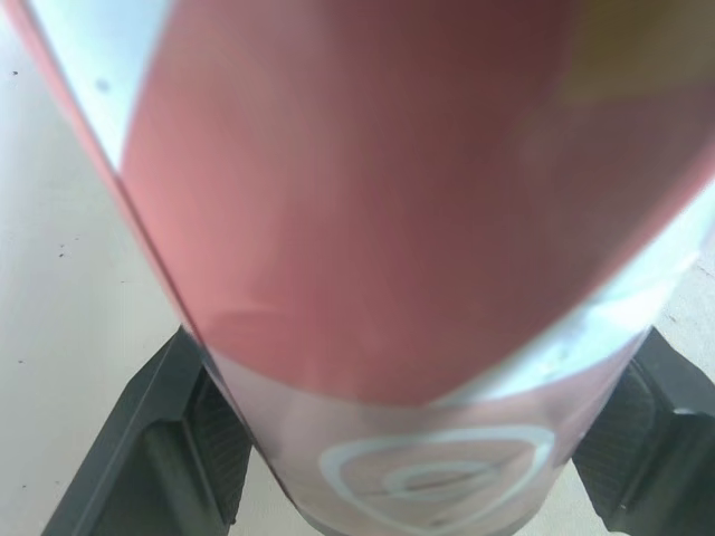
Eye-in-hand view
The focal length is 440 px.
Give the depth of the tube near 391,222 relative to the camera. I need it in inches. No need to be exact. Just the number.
2
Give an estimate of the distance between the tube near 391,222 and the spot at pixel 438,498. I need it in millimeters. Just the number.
41
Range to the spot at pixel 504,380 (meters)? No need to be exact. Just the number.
0.06
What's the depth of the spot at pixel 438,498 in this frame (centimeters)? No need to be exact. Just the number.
6
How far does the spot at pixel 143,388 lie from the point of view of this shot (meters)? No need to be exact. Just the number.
0.06
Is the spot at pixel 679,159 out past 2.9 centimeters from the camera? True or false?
True.
